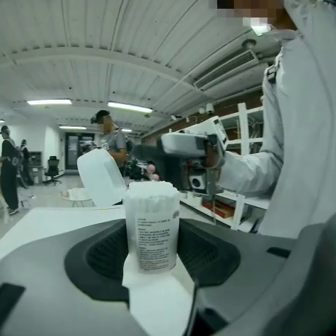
Point (234, 109) vs point (98, 98): is the first one farther from the camera? True or false?
False

Please report the distance between the lens and point (192, 207). (in m)
The scene depth at point (192, 207) is 2.79 m.

Please tell me the depth of point (232, 135) as seen from the camera. (in m)
Point (232, 135) appears at a camera distance of 2.40 m.

Depth estimate for point (96, 67), please. (in m)
The depth of point (96, 67) is 1.47 m.

Is point (168, 126) nearer the camera than point (193, 198) is? True or false?
False

Could you tell me how far apart point (192, 207) and point (168, 126) really are in m?
Measured point to point, point (192, 207) and point (168, 126) are 3.49 m apart.

